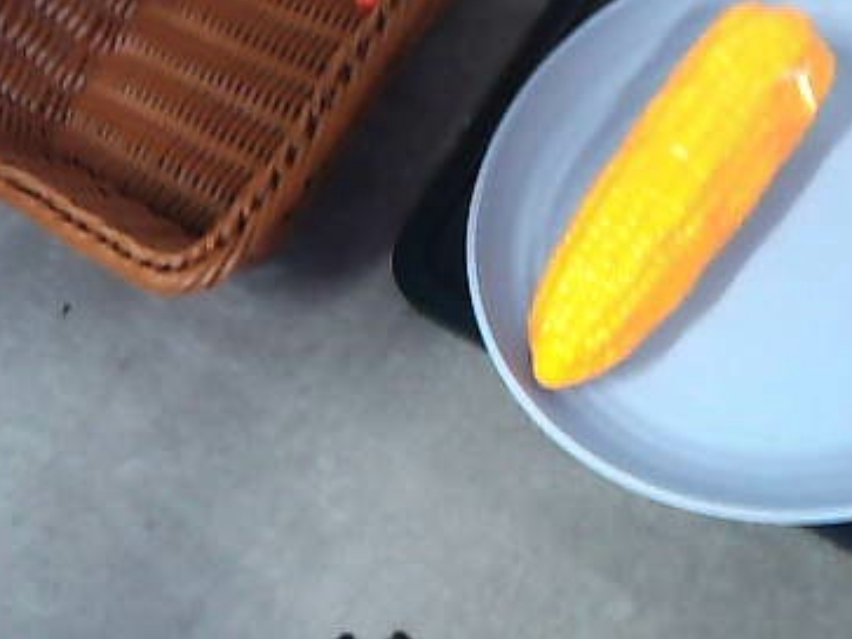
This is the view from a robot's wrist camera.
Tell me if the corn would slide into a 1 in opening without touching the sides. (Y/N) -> N.
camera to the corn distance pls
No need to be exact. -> Roughly 13 in.
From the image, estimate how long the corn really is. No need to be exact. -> Roughly 5 in.
